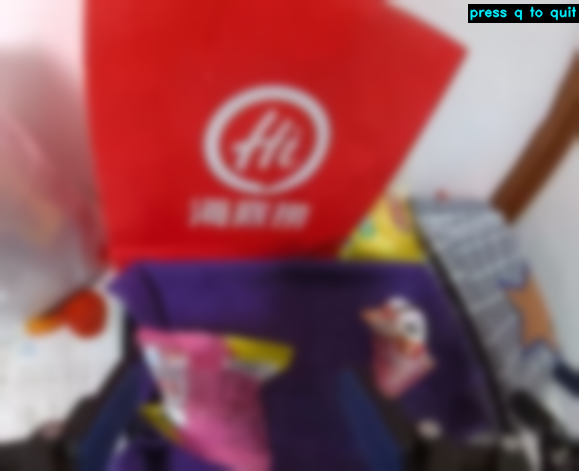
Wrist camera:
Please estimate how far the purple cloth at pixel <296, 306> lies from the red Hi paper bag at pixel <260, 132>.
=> 0.173 metres
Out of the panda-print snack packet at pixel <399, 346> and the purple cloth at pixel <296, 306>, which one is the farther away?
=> The purple cloth
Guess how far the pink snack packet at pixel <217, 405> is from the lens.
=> 0.164 metres
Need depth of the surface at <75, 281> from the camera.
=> 0.226 metres
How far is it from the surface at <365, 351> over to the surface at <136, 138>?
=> 0.268 metres
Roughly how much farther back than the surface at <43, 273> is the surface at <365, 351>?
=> 0.104 metres
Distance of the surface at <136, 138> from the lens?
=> 0.166 metres
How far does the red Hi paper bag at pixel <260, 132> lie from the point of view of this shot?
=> 0.192 metres
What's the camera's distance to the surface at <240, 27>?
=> 0.136 metres
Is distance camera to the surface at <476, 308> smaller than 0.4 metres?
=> Yes
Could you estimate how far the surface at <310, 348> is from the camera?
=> 0.274 metres
